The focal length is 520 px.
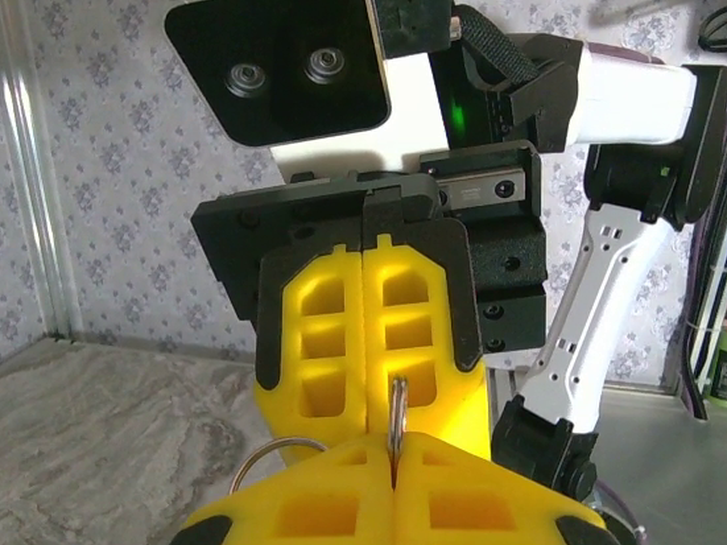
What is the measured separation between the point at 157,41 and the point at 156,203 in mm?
240

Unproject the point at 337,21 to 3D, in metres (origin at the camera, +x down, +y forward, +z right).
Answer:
(-0.052, 0.107, -0.005)

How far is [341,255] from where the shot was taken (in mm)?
129

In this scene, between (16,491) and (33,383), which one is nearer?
(16,491)

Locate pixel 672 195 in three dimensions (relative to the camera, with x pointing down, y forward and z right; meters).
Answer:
(-0.061, 0.402, 0.247)

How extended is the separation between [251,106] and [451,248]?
2.31 inches

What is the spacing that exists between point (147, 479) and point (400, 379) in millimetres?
580

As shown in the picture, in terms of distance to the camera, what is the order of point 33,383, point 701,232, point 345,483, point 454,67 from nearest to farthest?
point 345,483
point 454,67
point 701,232
point 33,383

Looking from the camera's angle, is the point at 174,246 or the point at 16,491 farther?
the point at 174,246

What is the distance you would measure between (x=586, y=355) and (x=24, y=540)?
0.546m

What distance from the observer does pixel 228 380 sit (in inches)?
30.02

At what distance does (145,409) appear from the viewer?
69.4 cm

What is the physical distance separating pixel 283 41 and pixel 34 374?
2.716 ft

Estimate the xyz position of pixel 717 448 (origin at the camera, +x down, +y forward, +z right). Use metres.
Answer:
(0.224, 0.637, 0.451)

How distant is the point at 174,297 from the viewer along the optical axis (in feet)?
2.904

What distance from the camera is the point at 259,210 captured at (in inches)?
5.70

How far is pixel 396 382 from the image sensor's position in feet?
0.300

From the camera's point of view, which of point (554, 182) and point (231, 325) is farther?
point (231, 325)

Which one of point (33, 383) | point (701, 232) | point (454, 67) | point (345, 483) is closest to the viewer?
point (345, 483)

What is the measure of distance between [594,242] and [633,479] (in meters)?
0.326

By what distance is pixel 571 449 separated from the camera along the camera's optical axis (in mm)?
433

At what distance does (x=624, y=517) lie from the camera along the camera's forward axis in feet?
1.732

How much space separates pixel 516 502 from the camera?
2.61 inches
